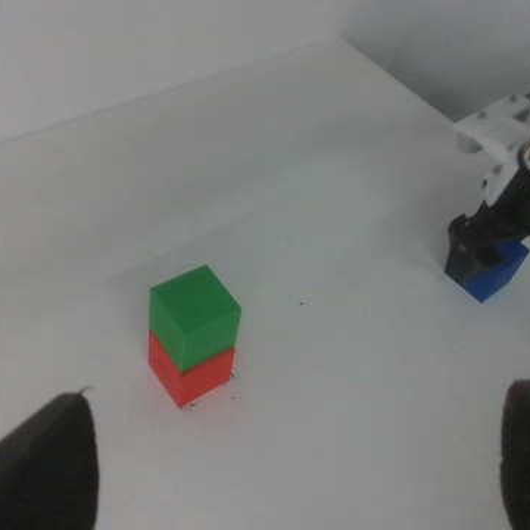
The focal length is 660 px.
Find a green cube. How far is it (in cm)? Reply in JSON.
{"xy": [193, 306], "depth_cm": 47.8}
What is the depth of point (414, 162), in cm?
76.9
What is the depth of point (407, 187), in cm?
73.9
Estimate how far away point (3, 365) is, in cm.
54.3
